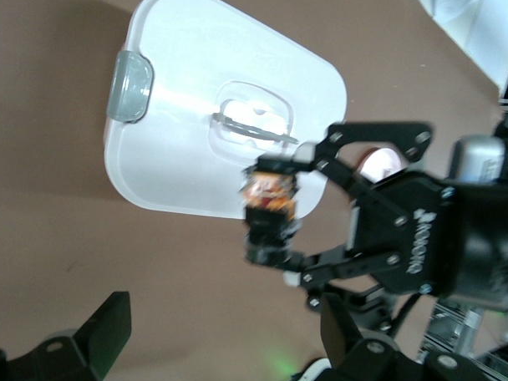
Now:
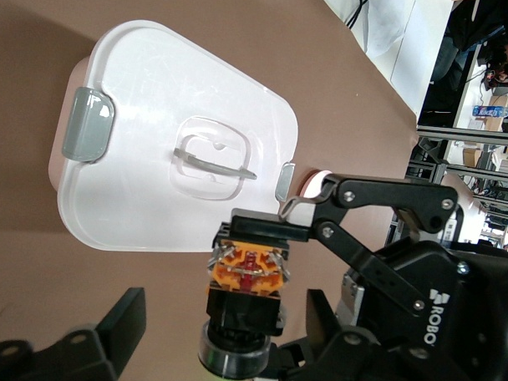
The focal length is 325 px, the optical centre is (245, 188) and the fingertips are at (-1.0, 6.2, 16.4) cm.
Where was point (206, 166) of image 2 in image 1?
[245, 130]
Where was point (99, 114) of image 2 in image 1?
[138, 76]
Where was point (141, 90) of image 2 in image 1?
[178, 53]
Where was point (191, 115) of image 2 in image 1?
[229, 79]
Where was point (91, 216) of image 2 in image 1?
[135, 175]
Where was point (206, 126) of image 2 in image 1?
[245, 90]
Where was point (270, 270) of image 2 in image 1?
[280, 192]
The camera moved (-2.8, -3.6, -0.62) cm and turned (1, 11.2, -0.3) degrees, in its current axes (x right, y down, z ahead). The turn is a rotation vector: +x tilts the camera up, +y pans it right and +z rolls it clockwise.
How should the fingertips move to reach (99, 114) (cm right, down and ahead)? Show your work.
Match in image 1: (138, 76)
Lens distortion: small
Without the rotation = (138, 76) rotated by (-1, -11.2, 0.3) degrees = (63, 72)
Shift in y = 72 − 114 = -42 px
Pixels from centre = 72 − 188 = -116 px
Depth = (focal length × move down − pixels from centre × move ahead) / shift = (325 × (-3.6) − (-116) × (-0.62)) / (-42) = (-1170 − 71.92) / (-42) = -1241.92 / (-42) = 29.6 cm
Right of the camera = (x − centre x) × depth / focal length = (99 − 245) × 29.6 / 325 = -13.3 cm
Down from the camera = (y − centre y) × depth / focal length = (114 − 188) × 29.6 / 325 = -6.7 cm
From the fingertips = (right, down, depth) − fingertips = (-13.3, -6.7, 29.6) − (-1.0, 6.2, 16.4) = (-12.3, -12.9, 13.2) cm
Between the fingers? no
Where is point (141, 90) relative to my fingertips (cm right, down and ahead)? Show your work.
Match in image 1: (178, 53)
Lens distortion: small
Without the rotation = (178, 53) rotated by (-1, -11.2, 0.3) degrees = (110, 51)
Shift in y = 51 − 90 = -39 px
Pixels from centre = 51 − 188 = -137 px
Depth = (focal length × move down − pixels from centre × move ahead) / shift = (325 × (-3.6) − (-137) × (-0.62)) / (-39) = (-1170 − 84.94) / (-39) = -1254.94 / (-39) = 32.2 cm
Right of the camera = (x − centre x) × depth / focal length = (141 − 245) × 32.2 / 325 = -10.3 cm
Down from the camera = (y − centre y) × depth / focal length = (90 − 188) × 32.2 / 325 = -9.7 cm
From the fingertips = (right, down, depth) − fingertips = (-10.3, -9.7, 32.2) − (-1.0, 6.2, 16.4) = (-9.3, -15.9, 15.8) cm
Between the fingers? no
